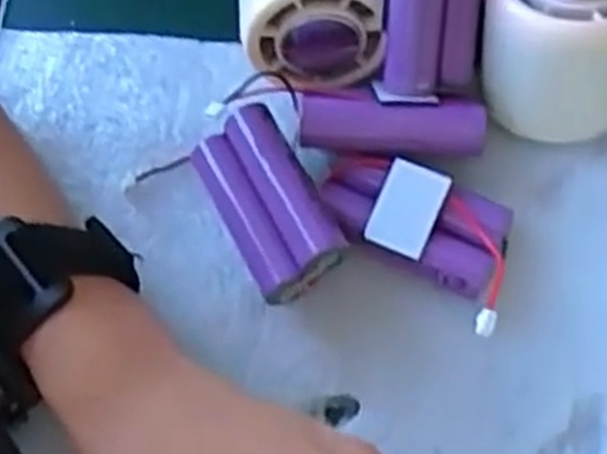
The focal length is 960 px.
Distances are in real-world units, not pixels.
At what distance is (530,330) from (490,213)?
43 mm

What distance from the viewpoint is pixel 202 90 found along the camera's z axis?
376mm

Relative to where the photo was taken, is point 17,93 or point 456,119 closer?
point 456,119

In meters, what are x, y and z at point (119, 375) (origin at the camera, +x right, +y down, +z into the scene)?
(-0.055, 0.044, 0.286)

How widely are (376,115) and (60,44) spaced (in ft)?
0.463

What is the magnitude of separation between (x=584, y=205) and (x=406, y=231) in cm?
7.1

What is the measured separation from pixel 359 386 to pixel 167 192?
0.102m

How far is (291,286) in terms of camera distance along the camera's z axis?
330 millimetres

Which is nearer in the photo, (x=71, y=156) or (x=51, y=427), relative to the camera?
(x=51, y=427)

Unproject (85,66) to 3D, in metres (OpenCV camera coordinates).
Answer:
(-0.089, -0.065, 0.388)

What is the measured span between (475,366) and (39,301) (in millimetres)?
149

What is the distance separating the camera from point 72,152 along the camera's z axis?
37.6 centimetres

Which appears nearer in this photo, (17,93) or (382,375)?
(382,375)

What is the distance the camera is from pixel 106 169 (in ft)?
1.213

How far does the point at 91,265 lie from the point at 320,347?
87mm

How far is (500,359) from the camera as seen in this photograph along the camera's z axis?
337mm

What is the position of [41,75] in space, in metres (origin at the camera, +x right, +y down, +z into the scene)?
(-0.107, -0.062, 0.389)

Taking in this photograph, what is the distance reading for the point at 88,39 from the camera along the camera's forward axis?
0.390 metres

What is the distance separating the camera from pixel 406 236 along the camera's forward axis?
33.4 cm

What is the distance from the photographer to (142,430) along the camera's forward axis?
0.902ft

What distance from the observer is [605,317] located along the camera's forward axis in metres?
0.347
